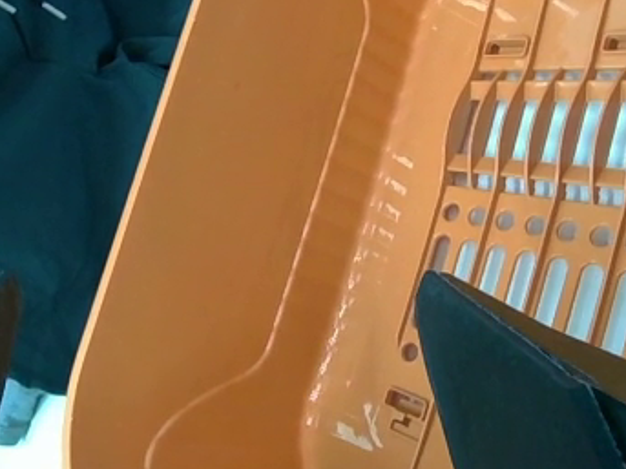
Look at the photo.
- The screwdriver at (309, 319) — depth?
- Not in the image.
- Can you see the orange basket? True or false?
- True.
